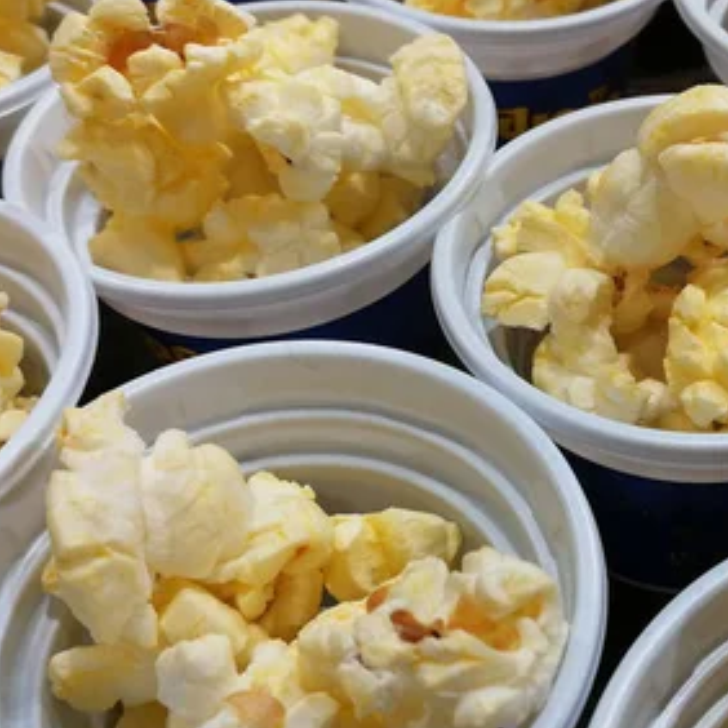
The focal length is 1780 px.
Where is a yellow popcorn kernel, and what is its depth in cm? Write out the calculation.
Location: (101, 677)
Opposite edges: (50, 677), (156, 677)
Apparent size = 156 - 50 = 106 px
True size ≈ 1.3 cm
Depth = focal length · true size / apparent size = 1780 · 1.3 / 106 = 21.8 cm
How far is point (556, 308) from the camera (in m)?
0.248
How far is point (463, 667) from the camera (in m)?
0.198
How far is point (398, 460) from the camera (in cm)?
24.5
